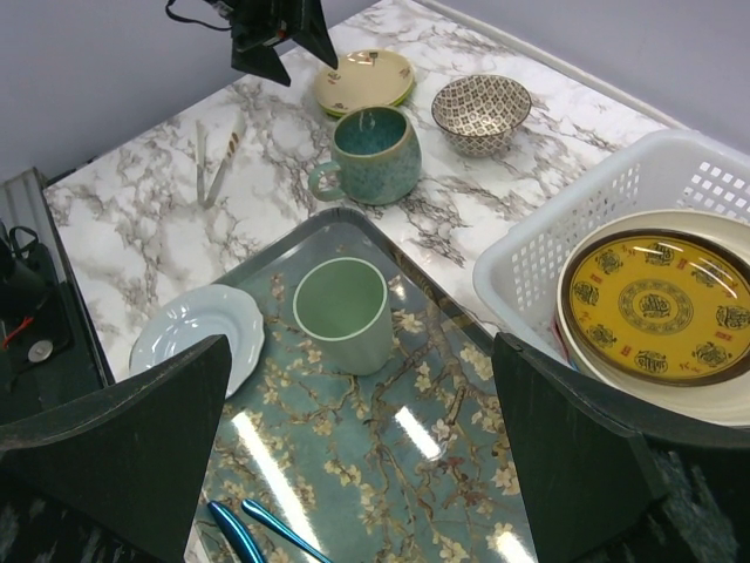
For the dark teal mug to get to the white plastic bin at pixel (673,169), it must be dragged across the image to the right.
For the white plastic bin at pixel (673,169) to end up where the amber-yellow plate at pixel (658,304) is, the camera-frame move is 4.4 centimetres to the left, 12.5 centimetres down and 4.7 centimetres back.
Looking at the image, the amber-yellow plate at pixel (658,304) is positioned relative to the dark teal mug in this vertical direction: down.
